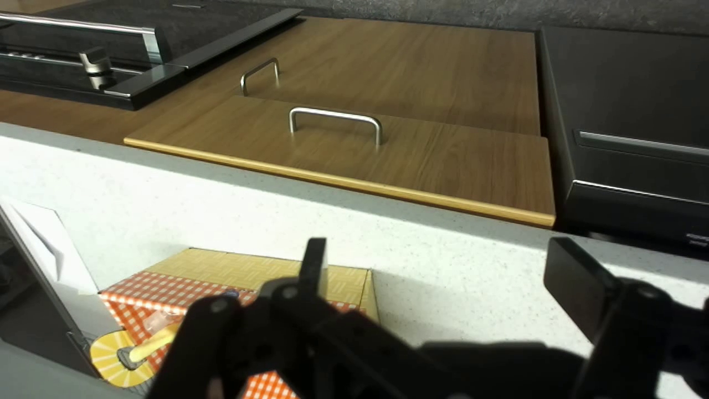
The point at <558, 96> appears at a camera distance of 20.2 in.
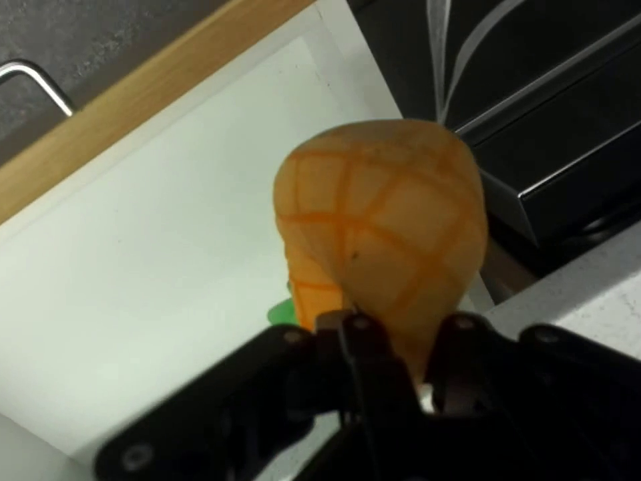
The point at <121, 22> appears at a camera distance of 34.7 in.
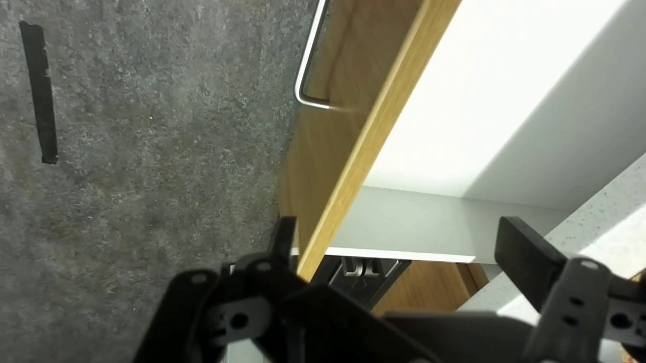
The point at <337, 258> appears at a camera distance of 29.7 in.
